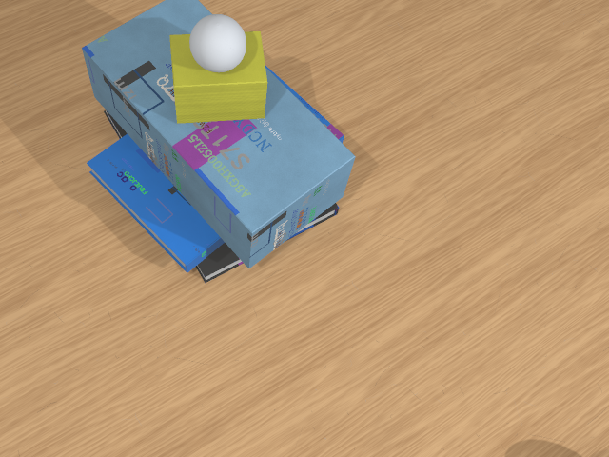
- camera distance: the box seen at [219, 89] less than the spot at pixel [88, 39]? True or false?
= True.
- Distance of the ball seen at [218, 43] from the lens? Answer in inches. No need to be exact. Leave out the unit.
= 21
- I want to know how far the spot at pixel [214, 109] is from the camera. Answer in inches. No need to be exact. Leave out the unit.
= 24
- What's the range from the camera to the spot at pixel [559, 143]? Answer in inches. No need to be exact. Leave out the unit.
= 31
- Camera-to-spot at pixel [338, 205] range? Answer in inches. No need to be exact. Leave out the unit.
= 28
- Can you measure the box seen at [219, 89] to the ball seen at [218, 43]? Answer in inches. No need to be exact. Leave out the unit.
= 2
